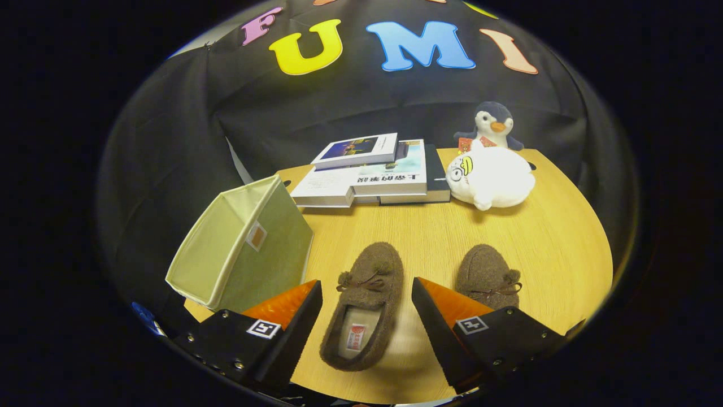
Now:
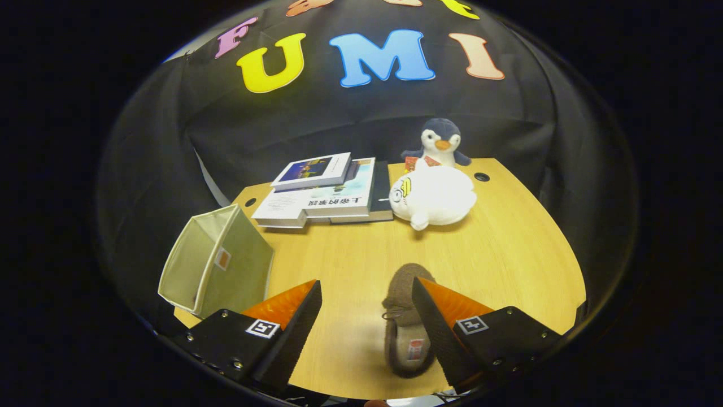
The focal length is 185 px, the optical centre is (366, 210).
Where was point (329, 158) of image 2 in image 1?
[374, 138]
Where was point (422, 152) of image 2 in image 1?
[476, 134]
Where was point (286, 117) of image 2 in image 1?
[325, 99]
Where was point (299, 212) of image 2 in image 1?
[346, 189]
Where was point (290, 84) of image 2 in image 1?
[329, 66]
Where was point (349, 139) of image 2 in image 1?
[392, 122]
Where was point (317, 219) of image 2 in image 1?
[365, 199]
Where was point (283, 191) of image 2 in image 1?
[325, 170]
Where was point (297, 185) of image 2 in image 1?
[342, 162]
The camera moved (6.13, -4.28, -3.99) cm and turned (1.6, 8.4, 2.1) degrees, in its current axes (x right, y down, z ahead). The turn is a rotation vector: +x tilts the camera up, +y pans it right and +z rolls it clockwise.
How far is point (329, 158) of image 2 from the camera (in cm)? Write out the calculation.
Same point in image 1: (374, 138)
Lens distortion: too large to triangulate
Depth ≈ 58.1 cm
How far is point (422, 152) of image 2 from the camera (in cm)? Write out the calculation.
Same point in image 1: (476, 134)
Lens distortion: too large to triangulate
Depth ≈ 46.5 cm
